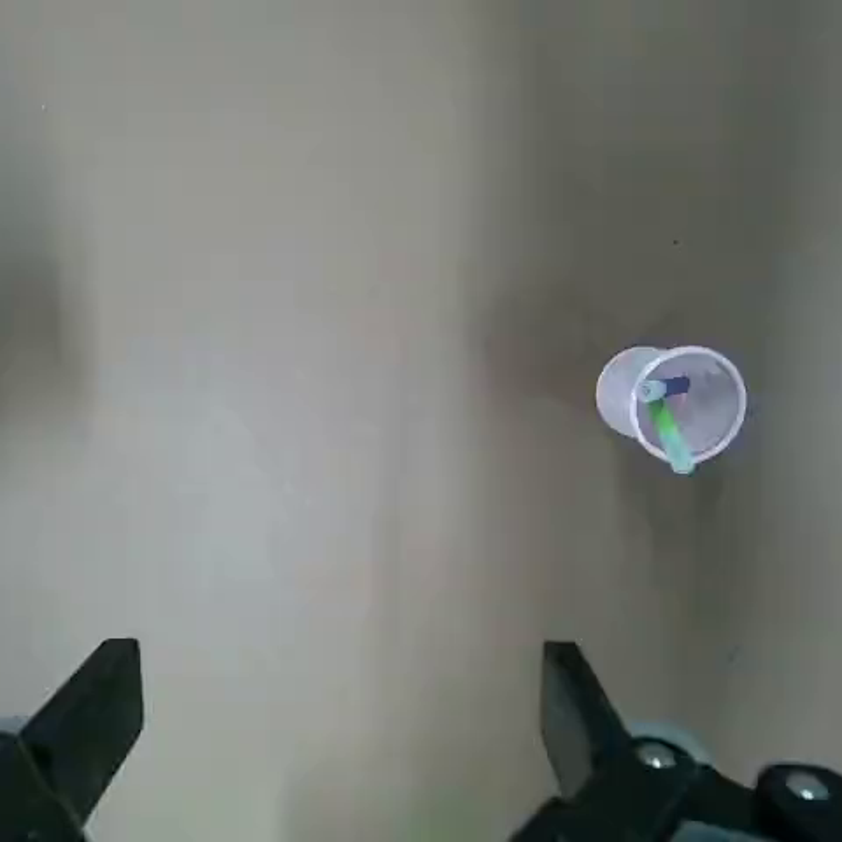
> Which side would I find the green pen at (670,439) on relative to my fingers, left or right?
Right
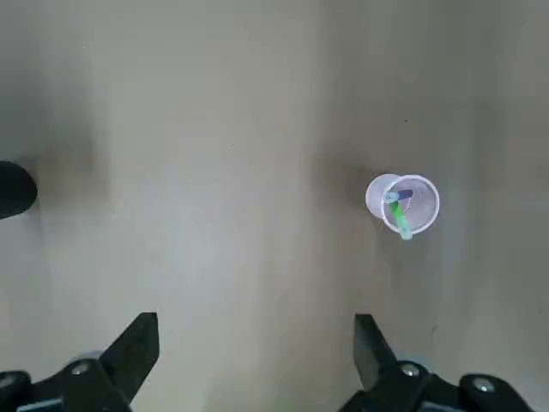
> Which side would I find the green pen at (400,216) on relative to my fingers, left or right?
Right
